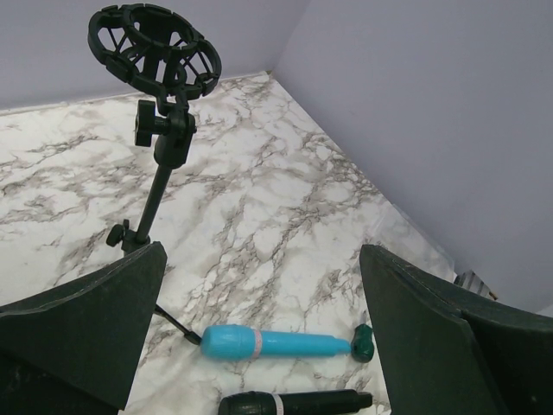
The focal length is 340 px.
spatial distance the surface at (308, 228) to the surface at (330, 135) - 357 mm.
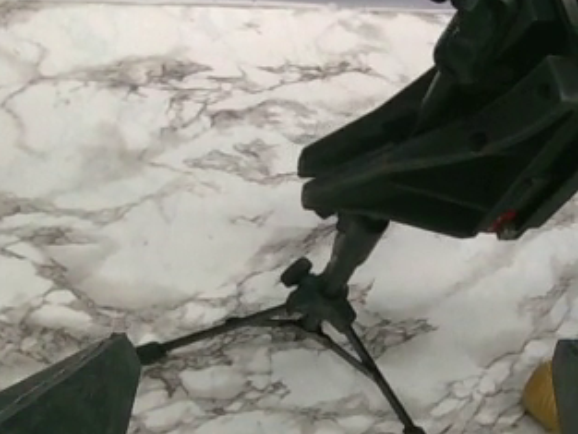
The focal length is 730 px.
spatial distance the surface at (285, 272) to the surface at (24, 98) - 232 mm.
